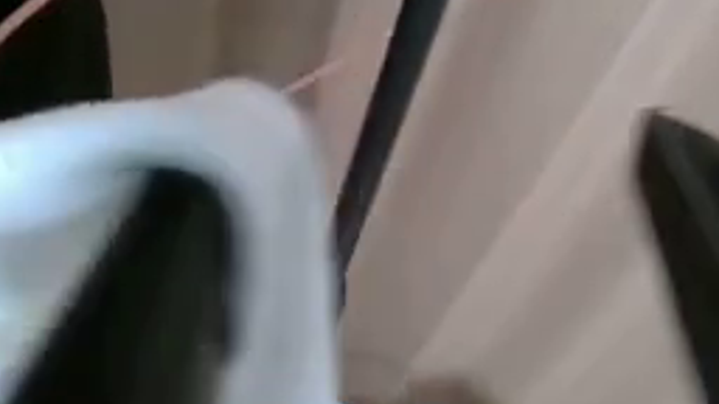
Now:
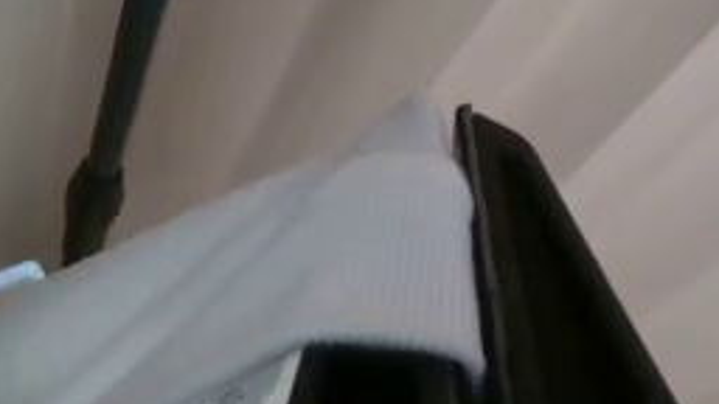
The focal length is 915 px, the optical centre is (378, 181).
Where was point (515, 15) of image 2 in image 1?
[633, 67]
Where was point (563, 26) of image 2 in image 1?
[680, 69]
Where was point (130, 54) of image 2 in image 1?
[362, 181]
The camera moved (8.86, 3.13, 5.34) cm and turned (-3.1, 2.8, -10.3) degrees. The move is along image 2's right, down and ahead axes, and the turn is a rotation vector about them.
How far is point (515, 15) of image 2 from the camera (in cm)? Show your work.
Same point in image 1: (633, 67)
Lens distortion: small
With the camera's turn undone = (633, 67) rotated by (3.1, -2.8, 10.3) degrees = (608, 62)
Shift in x = 608 - 515 = 93 px
Pixels from centre = 608 - 378 = 230 px
Depth = (focal length * move right - pixels from centre * move ahead) / shift = (915 * 8.86 - 230 * 5.34) / 93 = (8106.9 - 1228.2) / 93 = 6878.7 / 93 = 74.0 cm
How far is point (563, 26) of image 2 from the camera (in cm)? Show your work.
Same point in image 1: (680, 69)
Lens distortion: small
With the camera's turn undone = (680, 69) rotated by (3.1, -2.8, 10.3) degrees = (652, 72)
Shift in x = 652 - 563 = 89 px
Pixels from centre = 652 - 378 = 274 px
Depth = (focal length * move right - pixels from centre * move ahead) / shift = (915 * 8.86 - 274 * 5.34) / 89 = (8106.9 - 1463.16) / 89 = 6643.74 / 89 = 74.6 cm
